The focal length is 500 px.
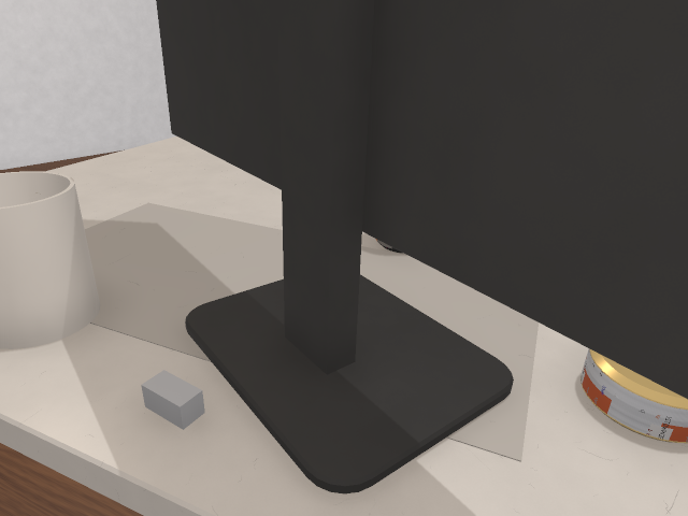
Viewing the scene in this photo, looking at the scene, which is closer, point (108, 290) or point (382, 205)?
point (382, 205)

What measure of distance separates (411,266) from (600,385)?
22.9 centimetres

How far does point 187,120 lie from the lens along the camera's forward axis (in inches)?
19.78

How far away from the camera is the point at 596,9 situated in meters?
0.176

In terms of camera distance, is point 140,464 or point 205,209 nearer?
point 140,464

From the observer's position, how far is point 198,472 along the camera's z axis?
0.920ft

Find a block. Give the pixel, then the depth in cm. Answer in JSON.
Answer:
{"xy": [173, 399], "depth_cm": 30.6}

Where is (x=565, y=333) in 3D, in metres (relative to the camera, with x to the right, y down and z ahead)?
(0.097, 0.033, 0.217)

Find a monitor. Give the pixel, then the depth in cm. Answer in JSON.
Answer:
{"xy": [448, 176], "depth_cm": 24.8}

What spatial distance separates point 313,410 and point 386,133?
173 mm

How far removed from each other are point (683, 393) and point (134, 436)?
284 mm

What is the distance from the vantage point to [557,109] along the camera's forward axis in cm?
19.6

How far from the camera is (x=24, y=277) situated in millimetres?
354

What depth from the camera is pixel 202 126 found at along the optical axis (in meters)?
0.476

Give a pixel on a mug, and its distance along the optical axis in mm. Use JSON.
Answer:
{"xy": [43, 260], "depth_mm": 358}

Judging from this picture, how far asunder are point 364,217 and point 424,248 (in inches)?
2.01

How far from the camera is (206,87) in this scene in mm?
447

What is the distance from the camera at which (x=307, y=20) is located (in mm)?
265

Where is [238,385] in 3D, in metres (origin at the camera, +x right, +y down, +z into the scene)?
(-0.071, 0.085, 0.333)

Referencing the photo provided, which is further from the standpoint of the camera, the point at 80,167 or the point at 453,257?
the point at 80,167
